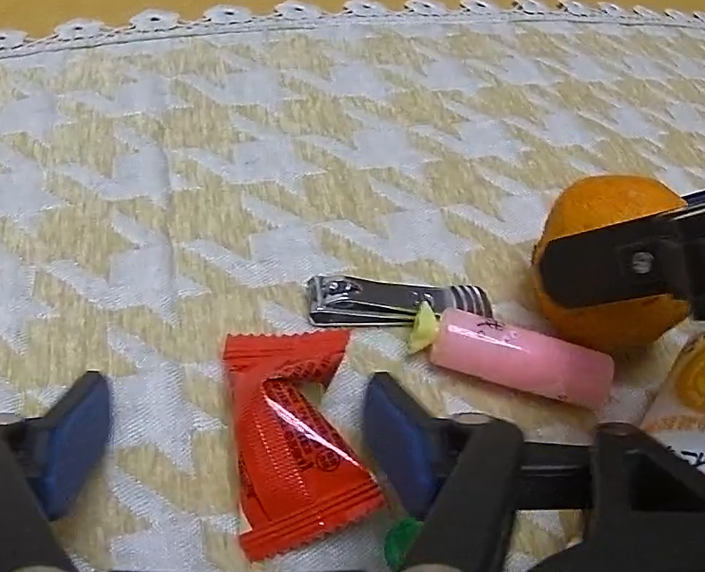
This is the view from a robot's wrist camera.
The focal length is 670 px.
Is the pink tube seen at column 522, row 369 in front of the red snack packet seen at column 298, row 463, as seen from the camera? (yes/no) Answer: No
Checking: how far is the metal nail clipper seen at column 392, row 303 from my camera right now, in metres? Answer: Looks like 0.195 m.
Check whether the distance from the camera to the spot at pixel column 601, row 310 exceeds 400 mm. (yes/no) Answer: No
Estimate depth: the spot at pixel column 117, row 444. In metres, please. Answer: That's 0.157 m.
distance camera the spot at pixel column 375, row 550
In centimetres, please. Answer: It's about 15.4 cm away.
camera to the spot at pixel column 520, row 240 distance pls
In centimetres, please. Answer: 23.2 cm from the camera.
